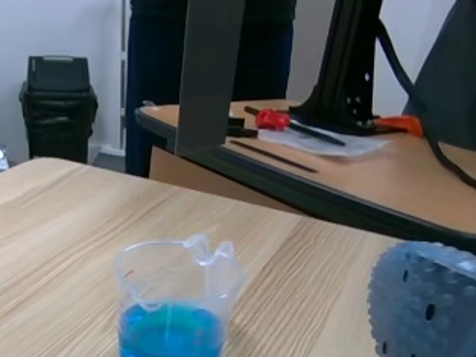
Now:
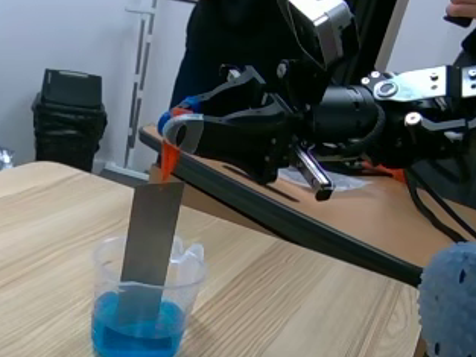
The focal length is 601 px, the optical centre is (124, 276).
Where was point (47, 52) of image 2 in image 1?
[27, 39]
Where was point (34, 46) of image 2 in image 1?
[12, 36]
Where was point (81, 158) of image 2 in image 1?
[76, 146]
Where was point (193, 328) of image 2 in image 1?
[230, 333]
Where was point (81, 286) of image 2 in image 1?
[100, 297]
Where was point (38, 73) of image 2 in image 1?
[22, 62]
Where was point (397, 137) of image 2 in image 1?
moved
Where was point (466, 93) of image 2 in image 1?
moved
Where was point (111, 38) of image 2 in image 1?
[92, 17]
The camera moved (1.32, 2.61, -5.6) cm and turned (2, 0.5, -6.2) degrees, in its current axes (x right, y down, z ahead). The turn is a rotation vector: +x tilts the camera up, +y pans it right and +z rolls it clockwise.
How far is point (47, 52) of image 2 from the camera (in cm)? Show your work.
Match in image 1: (27, 39)
Lens distortion: small
With the camera's turn undone = (27, 39) rotated by (-2, -0.5, 6.2) degrees = (48, 53)
Disparity in x = 48 - 47 = 1 px, too small to triangulate
Depth by eye ≈ 270.8 cm
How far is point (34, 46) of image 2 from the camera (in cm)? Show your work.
Match in image 1: (12, 36)
Lens distortion: small
With the camera's turn undone = (12, 36) rotated by (-2, -0.5, 6.2) degrees = (33, 49)
Disparity in y = 49 - 46 = 3 px, too small to triangulate
Depth by eye ≈ 269.6 cm
